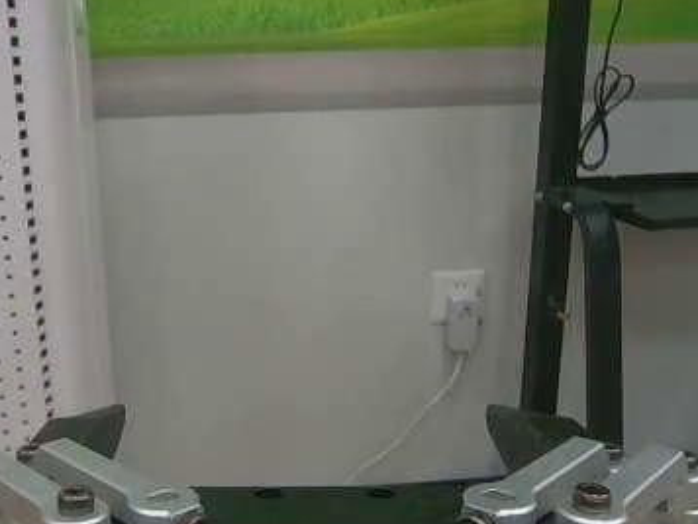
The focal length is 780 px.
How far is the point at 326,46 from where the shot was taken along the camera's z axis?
1096 millimetres

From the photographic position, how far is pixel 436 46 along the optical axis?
3.702 ft

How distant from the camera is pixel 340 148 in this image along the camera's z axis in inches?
44.96

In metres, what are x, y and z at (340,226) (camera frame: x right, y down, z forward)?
(-0.015, -0.053, 1.176)

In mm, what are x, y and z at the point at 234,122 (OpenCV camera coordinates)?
(-166, -200, 1100)

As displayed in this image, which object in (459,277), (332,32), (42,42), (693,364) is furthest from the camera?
(693,364)

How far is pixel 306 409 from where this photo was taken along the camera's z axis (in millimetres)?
1254

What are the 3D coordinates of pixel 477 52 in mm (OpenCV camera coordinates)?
(185, -306, 1143)

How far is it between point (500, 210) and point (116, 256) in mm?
589

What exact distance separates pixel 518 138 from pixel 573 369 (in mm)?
406

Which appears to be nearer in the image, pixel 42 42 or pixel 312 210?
pixel 42 42

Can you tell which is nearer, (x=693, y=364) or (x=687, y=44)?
(x=687, y=44)

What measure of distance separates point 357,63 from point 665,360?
2.382 feet

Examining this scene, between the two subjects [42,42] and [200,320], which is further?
[200,320]

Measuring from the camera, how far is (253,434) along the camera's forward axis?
1.249 m

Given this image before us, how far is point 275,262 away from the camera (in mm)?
1172

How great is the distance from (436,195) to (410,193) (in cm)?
4.0

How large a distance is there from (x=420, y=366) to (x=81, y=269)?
734 mm

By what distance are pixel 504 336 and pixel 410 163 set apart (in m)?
0.331

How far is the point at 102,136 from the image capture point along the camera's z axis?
106.3 centimetres

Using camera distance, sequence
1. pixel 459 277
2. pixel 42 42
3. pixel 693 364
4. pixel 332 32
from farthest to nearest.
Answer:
1. pixel 693 364
2. pixel 459 277
3. pixel 332 32
4. pixel 42 42

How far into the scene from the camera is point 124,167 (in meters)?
1.085

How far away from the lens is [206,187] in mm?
1118
